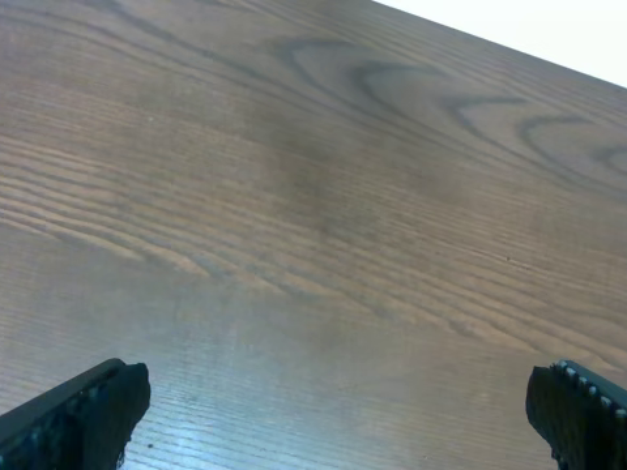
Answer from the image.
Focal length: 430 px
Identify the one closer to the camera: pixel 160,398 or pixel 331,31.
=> pixel 160,398
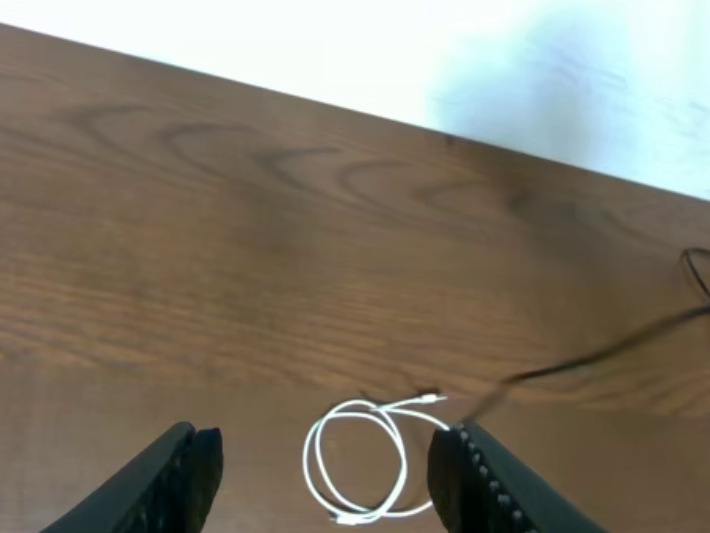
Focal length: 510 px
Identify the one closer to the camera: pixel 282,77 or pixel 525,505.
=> pixel 525,505
